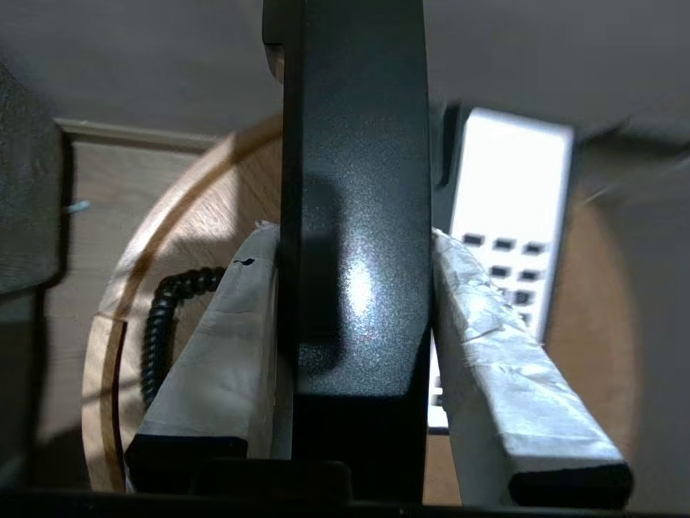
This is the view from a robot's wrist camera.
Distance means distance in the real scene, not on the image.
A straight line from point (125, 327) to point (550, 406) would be 11.0 inches long.
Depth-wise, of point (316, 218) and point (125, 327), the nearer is point (316, 218).
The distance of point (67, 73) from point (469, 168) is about 18.8 inches.
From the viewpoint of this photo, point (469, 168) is 12.3 inches away.
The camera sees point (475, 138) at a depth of 12.3 inches.
